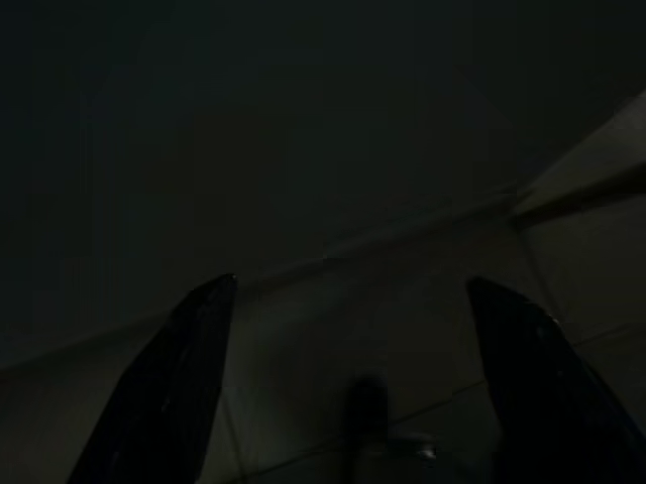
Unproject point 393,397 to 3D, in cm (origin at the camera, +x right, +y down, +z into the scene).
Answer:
(10.7, 23.7, 61.9)

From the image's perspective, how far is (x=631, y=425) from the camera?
0.214 feet

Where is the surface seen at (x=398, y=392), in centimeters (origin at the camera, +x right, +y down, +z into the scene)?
(11.5, 23.0, 62.0)

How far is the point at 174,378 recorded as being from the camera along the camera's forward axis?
7.1cm

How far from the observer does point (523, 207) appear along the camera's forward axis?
69.0cm

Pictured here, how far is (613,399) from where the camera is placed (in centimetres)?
7.0

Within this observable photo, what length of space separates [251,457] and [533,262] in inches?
21.75

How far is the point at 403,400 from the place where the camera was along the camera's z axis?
2.024ft

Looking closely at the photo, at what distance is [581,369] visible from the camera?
0.071 metres

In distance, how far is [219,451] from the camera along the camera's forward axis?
24.20 inches

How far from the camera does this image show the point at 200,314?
0.084 m

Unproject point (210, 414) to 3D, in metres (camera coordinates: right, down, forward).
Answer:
(-0.025, 0.038, 0.089)

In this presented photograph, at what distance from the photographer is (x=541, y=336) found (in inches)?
3.04
